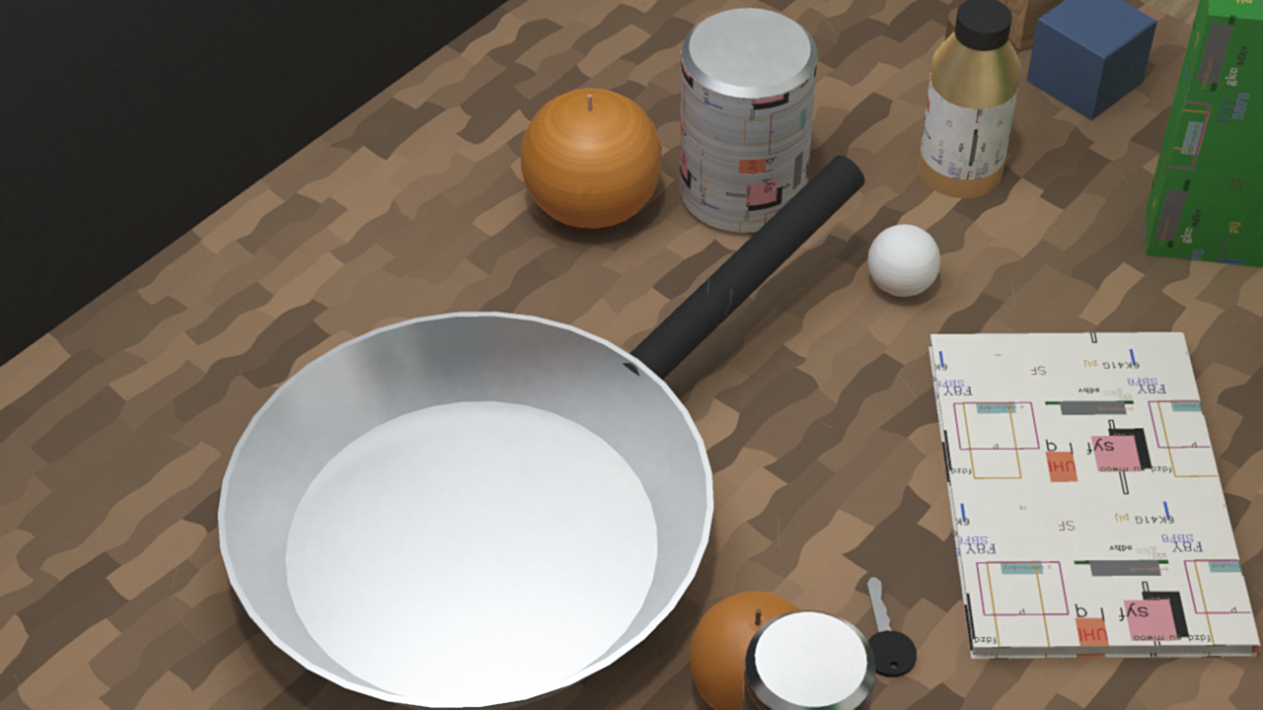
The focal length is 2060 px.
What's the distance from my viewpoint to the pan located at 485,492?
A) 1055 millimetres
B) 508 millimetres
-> A)
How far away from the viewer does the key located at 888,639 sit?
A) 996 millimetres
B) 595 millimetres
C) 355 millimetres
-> A)
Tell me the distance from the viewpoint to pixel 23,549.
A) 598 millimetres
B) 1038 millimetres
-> B)
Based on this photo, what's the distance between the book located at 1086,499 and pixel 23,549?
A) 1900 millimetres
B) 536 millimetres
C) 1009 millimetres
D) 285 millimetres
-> B)
